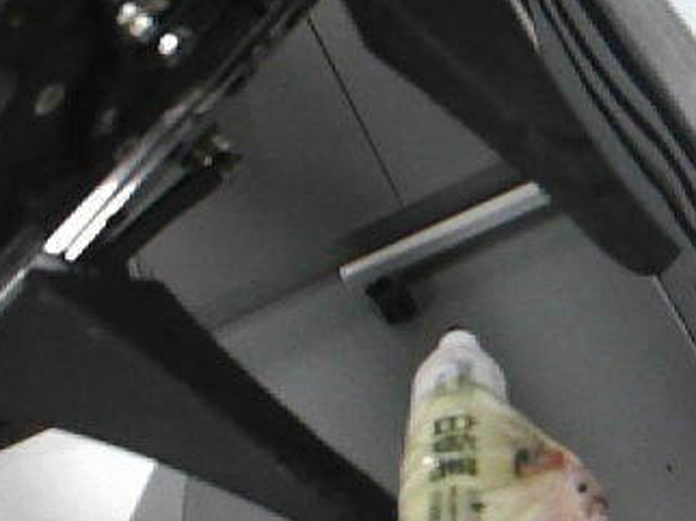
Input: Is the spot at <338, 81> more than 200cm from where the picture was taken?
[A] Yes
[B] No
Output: B
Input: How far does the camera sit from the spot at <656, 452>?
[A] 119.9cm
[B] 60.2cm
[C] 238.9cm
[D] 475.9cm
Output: A
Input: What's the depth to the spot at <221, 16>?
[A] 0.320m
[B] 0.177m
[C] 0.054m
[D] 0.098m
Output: B
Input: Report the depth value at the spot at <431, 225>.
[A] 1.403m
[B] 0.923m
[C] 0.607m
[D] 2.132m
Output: A
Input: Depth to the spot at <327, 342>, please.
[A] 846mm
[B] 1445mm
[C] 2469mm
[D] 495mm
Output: B
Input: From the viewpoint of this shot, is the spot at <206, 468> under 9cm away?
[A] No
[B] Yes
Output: A
